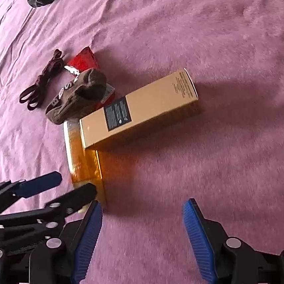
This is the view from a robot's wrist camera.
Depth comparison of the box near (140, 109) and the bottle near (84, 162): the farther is the bottle.
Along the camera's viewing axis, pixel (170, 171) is 0.20 metres out.
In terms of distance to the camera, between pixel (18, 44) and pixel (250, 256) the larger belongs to pixel (18, 44).
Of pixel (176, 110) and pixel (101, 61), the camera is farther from pixel (101, 61).
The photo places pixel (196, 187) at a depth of 0.19 metres.
